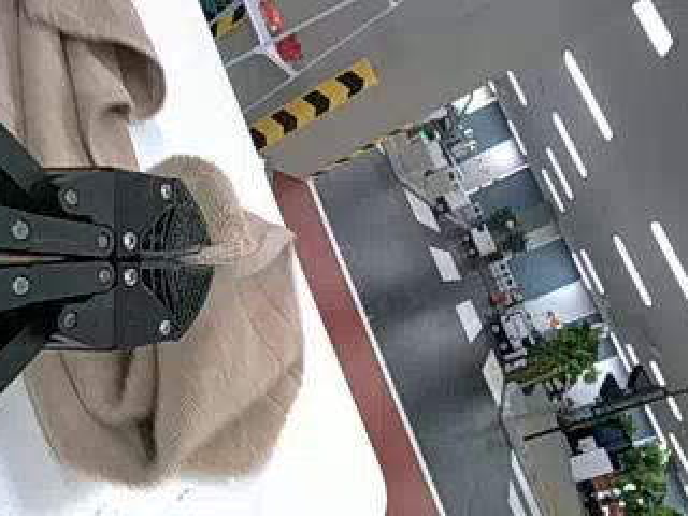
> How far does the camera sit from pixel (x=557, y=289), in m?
11.01 m
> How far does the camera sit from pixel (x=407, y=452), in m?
2.79 m
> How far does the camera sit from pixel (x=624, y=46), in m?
4.16 m
